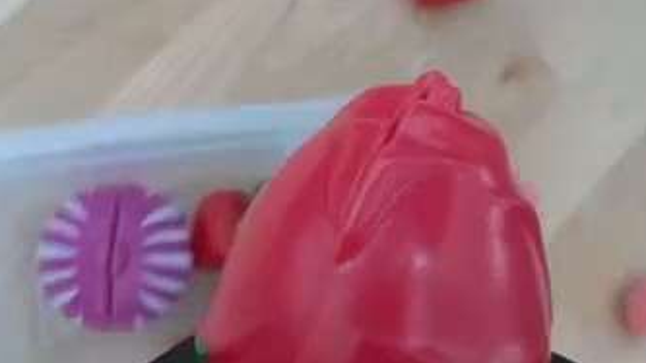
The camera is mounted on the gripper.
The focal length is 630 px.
Question: Someone directly behind the camera, looking where it looks, wants to face the purple striped ball. Should they turn left or right?
a. left
b. right
Answer: a.

Question: If the image were mirrored left to right before planning, on which side, left or right, would the purple striped ball appear?
a. right
b. left
Answer: a.

